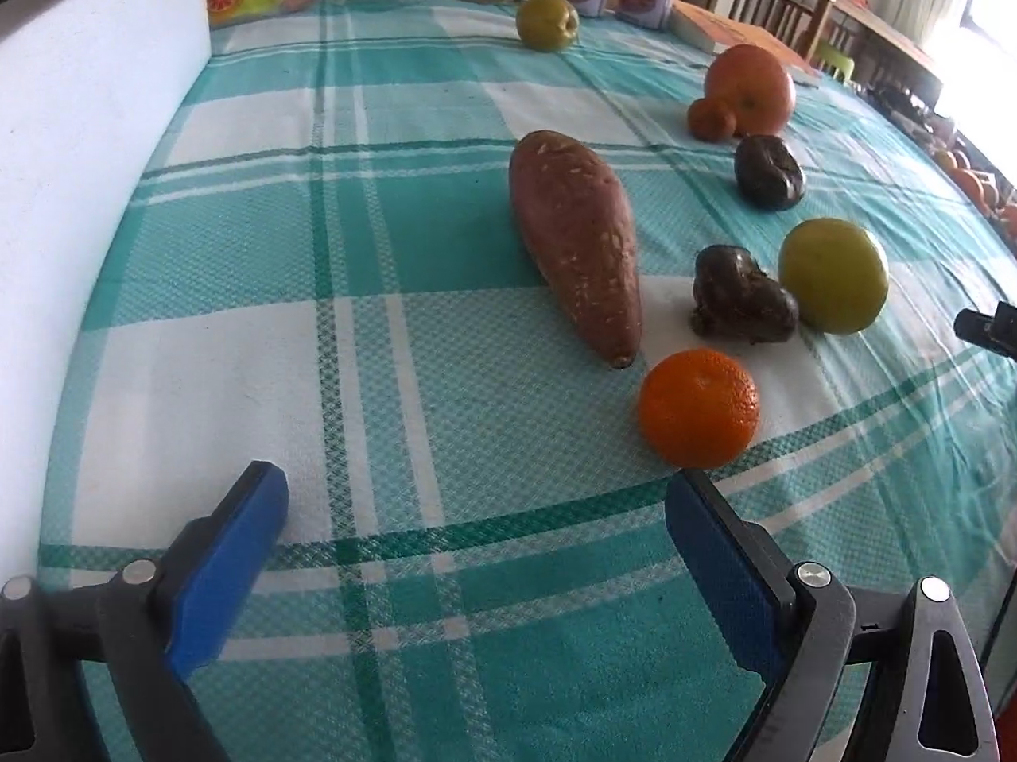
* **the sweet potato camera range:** 148 mm
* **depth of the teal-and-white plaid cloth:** 96 mm
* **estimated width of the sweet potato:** 33 mm
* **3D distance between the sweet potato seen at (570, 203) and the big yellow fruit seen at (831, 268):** 109 mm
